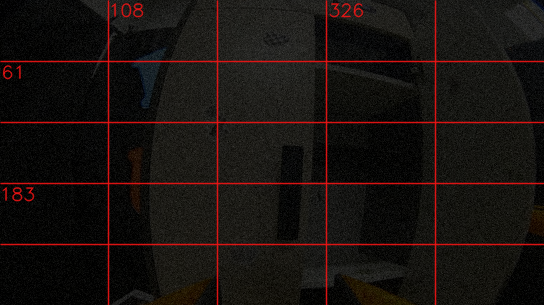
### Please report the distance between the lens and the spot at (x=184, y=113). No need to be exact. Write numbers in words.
Thirty-two centimetres

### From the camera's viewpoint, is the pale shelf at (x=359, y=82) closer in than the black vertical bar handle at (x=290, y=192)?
Nope

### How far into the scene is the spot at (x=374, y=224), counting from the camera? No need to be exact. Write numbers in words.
Fifty-five centimetres

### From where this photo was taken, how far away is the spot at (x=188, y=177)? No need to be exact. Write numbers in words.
Thirty-one centimetres

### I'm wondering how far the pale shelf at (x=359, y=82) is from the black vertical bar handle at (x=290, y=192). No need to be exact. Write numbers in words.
Twenty-nine centimetres

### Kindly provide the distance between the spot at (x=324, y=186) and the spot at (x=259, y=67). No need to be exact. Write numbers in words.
Forty-two centimetres

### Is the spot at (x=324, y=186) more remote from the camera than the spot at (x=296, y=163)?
Yep

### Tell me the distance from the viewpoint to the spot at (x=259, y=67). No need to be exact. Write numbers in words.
Thirty-four centimetres

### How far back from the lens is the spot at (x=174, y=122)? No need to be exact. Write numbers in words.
Thirty-one centimetres

